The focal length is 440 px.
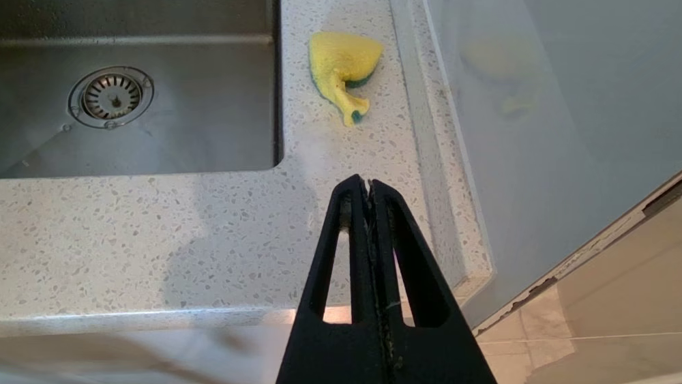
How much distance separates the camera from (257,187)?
31.5 cm

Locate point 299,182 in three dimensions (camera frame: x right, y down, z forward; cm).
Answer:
(-3.0, -0.7, 32.0)

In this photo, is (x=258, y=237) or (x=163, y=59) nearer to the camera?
(x=258, y=237)

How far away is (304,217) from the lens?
0.306 m

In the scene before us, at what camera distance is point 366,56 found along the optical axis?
1.199 feet

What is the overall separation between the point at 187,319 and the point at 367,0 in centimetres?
33.1

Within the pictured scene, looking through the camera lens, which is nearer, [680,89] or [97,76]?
[680,89]

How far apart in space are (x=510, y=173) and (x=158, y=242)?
222 mm

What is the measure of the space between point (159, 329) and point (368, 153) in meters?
0.195

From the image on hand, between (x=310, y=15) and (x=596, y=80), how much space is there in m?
0.303

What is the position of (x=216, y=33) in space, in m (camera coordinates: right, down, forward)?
(-0.195, -0.247, 0.692)

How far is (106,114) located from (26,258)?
391 mm

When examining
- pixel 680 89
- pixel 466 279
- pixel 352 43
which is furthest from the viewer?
pixel 352 43

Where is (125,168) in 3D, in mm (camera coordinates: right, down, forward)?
(-285, -31, 575)

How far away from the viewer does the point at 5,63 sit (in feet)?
2.120

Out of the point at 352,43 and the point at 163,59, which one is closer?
the point at 352,43

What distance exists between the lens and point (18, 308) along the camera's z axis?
0.264 m

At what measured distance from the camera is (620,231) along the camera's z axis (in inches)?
6.64

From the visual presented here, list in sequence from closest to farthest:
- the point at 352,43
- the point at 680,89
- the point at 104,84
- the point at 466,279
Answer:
1. the point at 680,89
2. the point at 466,279
3. the point at 352,43
4. the point at 104,84

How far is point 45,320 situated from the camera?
26.7cm

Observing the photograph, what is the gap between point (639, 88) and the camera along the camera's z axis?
14.8 cm

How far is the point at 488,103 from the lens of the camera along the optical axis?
0.264 metres

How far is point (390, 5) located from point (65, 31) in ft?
1.683
